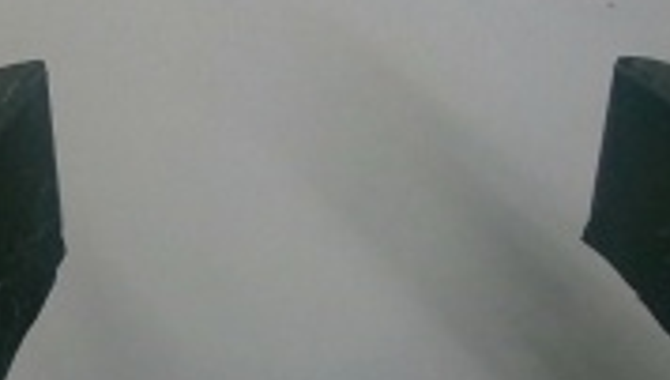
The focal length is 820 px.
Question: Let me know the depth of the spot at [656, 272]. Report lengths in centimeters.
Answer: 9.8

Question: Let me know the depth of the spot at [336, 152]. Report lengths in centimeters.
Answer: 15.0

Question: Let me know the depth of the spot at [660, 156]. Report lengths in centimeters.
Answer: 9.5

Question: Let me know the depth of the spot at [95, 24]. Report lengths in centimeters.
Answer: 18.0

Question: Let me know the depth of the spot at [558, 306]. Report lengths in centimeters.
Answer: 13.0

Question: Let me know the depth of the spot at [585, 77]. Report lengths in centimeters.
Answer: 14.4

